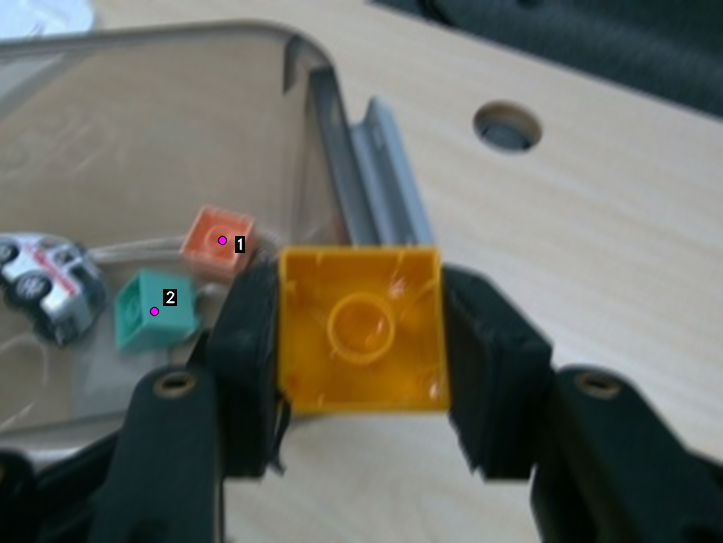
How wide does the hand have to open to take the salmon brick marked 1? Roughly 36 mm.
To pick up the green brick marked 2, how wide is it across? Roughly 43 mm.
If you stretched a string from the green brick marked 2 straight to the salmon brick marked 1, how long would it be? Roughly 57 mm.
